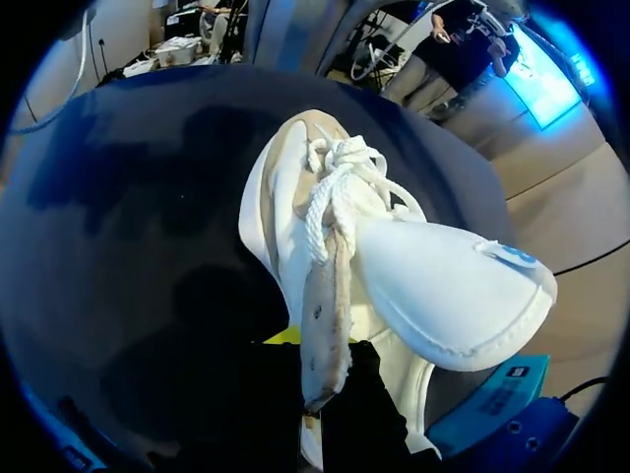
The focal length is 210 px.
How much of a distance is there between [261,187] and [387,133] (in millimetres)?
294

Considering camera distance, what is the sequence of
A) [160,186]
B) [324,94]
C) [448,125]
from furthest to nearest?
[448,125] → [324,94] → [160,186]

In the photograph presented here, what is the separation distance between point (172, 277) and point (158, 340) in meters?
0.063

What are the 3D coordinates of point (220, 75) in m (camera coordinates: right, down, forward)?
(-0.158, -0.286, 0.246)

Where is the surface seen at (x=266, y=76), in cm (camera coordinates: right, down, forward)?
(-8.1, -29.0, 27.4)

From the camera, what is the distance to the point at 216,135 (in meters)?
0.212

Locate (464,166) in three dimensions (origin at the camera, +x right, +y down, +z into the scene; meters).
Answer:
(0.393, -0.196, 0.409)

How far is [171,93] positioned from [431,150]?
502 mm

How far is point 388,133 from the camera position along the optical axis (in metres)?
0.319

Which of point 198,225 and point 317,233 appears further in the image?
point 198,225

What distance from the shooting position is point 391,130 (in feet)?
1.068

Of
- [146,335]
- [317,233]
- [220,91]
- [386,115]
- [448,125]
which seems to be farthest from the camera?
[448,125]

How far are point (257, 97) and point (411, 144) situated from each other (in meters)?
0.289

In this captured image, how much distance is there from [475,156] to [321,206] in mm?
717

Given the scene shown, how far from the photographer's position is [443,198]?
1.046ft

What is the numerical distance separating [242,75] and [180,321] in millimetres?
376

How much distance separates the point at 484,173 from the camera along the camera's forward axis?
47.2 cm

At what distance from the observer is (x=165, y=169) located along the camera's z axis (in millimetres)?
181

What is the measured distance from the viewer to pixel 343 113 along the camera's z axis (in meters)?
0.294

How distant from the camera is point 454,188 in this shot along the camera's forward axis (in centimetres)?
34.8

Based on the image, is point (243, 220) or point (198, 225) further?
point (198, 225)

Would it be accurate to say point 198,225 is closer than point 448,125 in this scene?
Yes

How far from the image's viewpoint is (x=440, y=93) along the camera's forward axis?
0.858 metres
